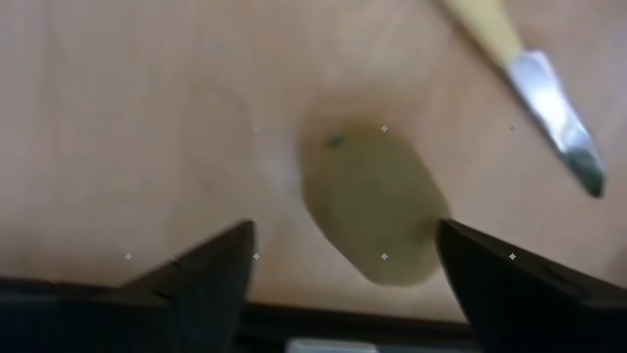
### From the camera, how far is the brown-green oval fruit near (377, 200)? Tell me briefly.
Roughly 11.3 cm.

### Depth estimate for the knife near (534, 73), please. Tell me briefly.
Estimated at 13.5 cm.

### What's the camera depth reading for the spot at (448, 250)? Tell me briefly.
Estimated at 9.9 cm.

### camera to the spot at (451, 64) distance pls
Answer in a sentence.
The spot at (451, 64) sits about 13.3 cm away.

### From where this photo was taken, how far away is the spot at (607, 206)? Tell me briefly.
18.2 cm or so.

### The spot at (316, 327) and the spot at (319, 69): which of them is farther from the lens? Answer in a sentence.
The spot at (316, 327) is more distant.

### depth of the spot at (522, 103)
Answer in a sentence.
That's 14.5 cm.

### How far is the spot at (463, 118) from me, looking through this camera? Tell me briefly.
14.4 cm, roughly.

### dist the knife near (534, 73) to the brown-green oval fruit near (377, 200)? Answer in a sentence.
It comes to 9.2 cm.

